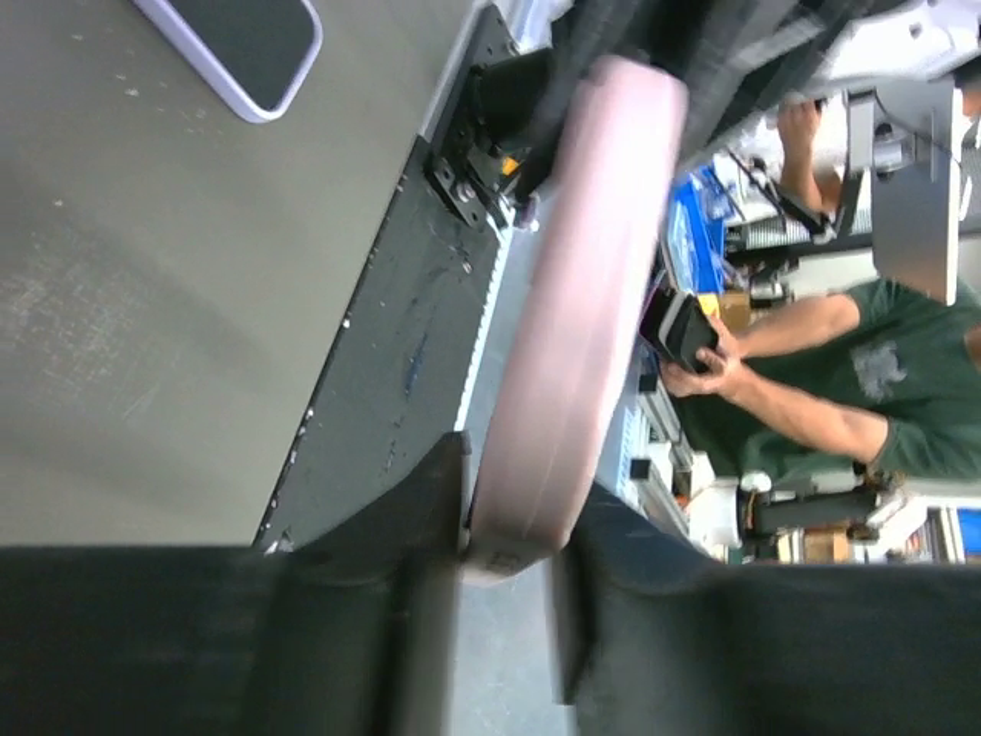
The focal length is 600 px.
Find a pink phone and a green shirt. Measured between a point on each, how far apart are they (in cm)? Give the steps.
Pink phone: at (618, 152), depth ≈ 7.6 cm
Green shirt: at (900, 367), depth ≈ 104.2 cm
Difference across the image ≈ 69.2 cm
Depth difference = 104.2 - 7.6 = 96.6 cm
Straight-line distance = sqrt(difference across the image^2 + depth difference^2) = sqrt(69.2^2 + 96.6^2) = 118.8 cm
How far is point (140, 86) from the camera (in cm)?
22.4
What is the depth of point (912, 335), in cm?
105.3
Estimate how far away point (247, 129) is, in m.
0.27
